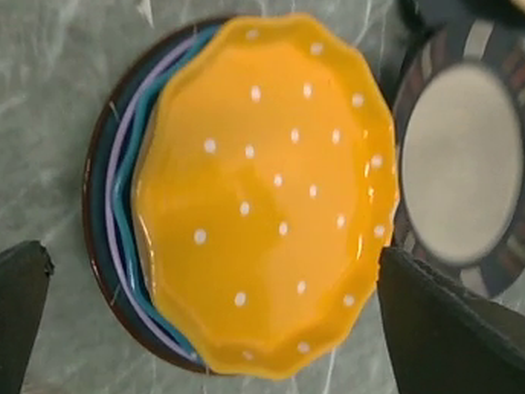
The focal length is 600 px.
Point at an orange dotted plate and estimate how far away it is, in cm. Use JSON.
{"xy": [264, 194], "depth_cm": 33.1}
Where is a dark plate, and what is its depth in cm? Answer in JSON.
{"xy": [486, 45], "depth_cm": 47.4}
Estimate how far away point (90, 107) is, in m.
0.355
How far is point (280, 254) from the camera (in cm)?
34.0
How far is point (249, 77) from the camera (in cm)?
31.7
